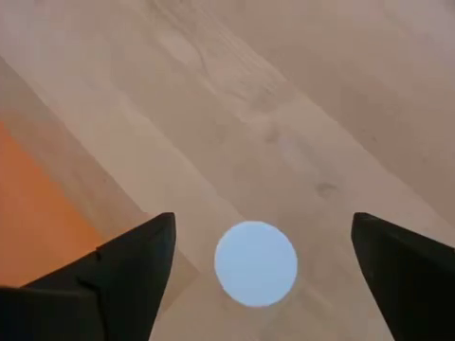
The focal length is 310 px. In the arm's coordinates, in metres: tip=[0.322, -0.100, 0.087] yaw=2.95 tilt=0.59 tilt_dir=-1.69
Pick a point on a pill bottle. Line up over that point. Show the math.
Pill bottle: pixel (256, 262)
Going straight down, the gripper lands at: (258, 234)
Gap right in the picture ≈ -0.001 m
Gap up in the picture ≈ -0.020 m
Picture right, in the arm's axes = (cos(yaw), sin(yaw)) = (cos(2.95), sin(2.95)) = (-0.982, 0.190)
Picture up, in the arm's axes = (-sin(yaw), cos(yaw)) = (-0.190, -0.982)
Move = gap right × picture right + gap up × picture up = -0.001 × (-0.982, 0.190) + (-0.020) × (-0.190, -0.982) = (0.005, 0.019) m
Goal = tip + move = (0.322, -0.100) + (0.005, 0.019) = (0.327, -0.081) m
Length of the move = √(0.005² + 0.019²) = 0.01965 m
Lined up before moving (within 0.02 m)? 0.01965 < 0.02, so yes
